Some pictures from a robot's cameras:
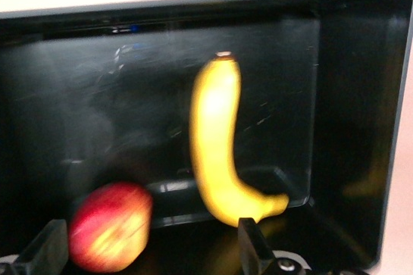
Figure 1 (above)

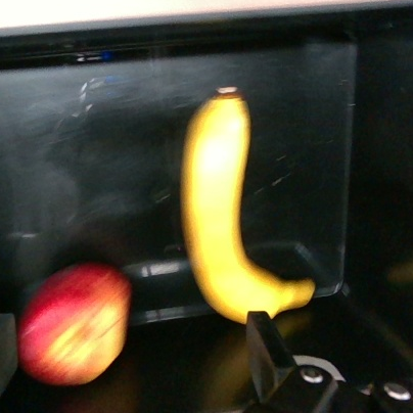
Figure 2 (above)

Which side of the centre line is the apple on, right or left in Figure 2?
left

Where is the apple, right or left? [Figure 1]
left

